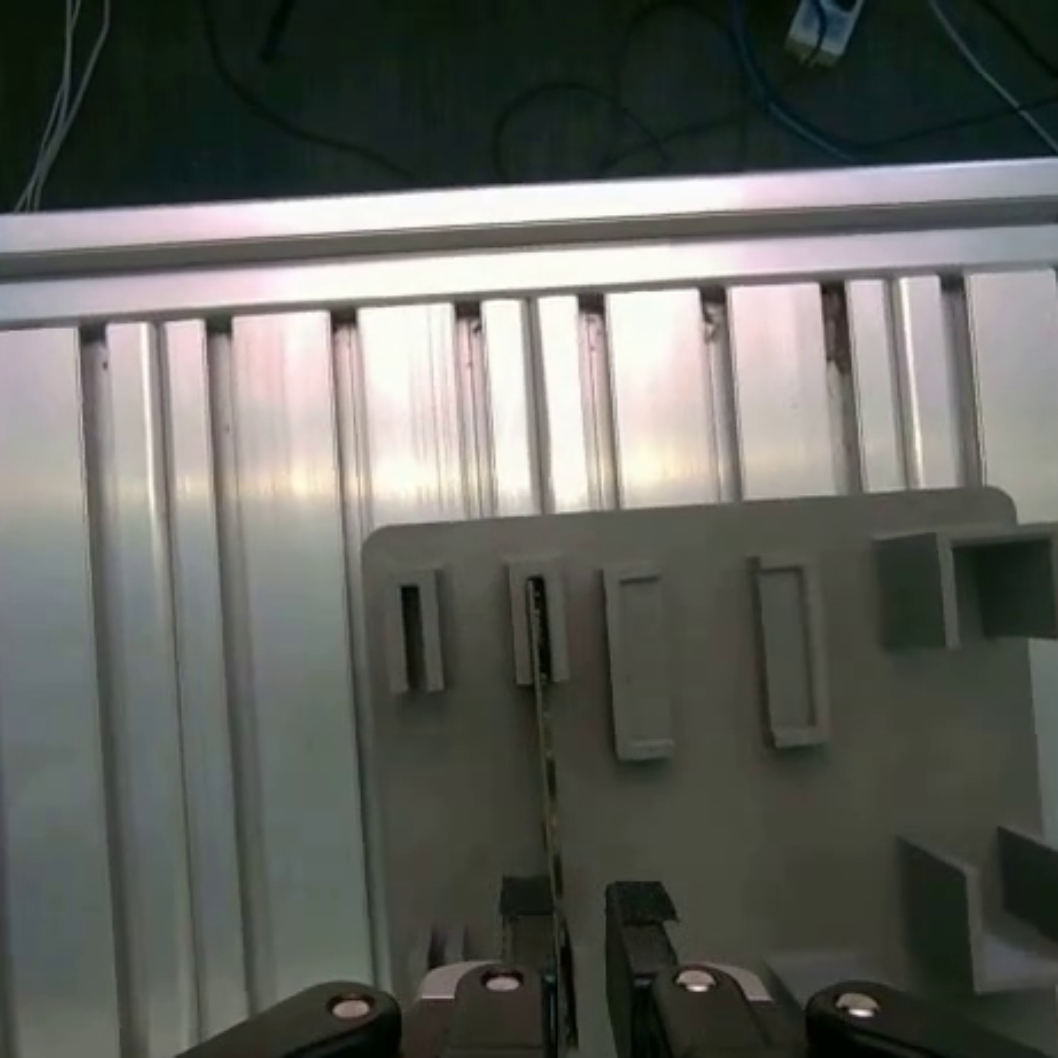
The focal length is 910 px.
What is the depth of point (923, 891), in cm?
26.8
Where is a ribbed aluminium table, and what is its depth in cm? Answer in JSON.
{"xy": [67, 691], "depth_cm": 28.2}
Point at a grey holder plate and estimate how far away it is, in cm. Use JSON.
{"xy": [822, 852], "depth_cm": 27.9}
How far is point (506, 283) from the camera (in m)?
0.291
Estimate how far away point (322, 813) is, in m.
0.283
